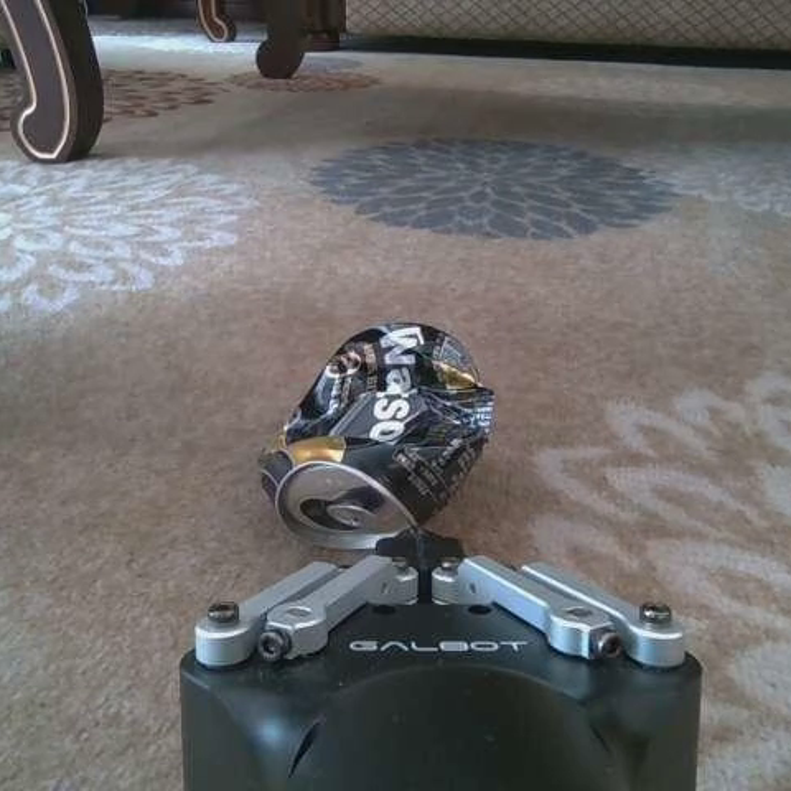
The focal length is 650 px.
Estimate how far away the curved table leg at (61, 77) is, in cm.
66.7
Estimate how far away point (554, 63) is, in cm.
150.7
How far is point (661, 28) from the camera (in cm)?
146.5
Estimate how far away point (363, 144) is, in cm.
80.2
